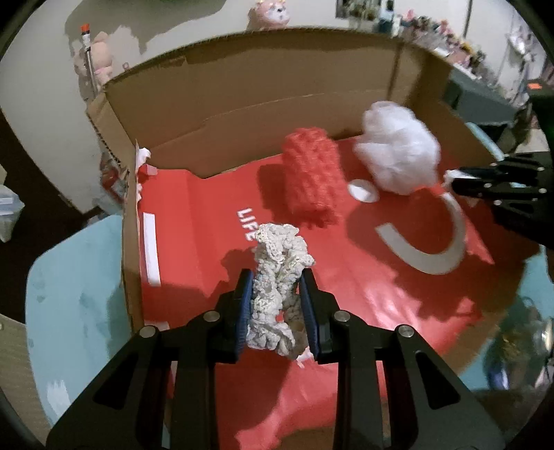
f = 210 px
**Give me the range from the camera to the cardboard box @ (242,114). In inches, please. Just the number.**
6.7

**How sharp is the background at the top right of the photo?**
It is blurry and out of focus.

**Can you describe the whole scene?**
A black two-fingered gripper holds a bunched, cream textured item over an open cardboard box with a red bottom marked with white shapes. A red speckled bunched item and a white fluffy one are also in the box, and part of another black mechanical gripper reaches in from the right. Small figures and other clutter sit in the blurry background.

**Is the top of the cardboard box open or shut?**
Open

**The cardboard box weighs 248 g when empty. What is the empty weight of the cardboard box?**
248 g

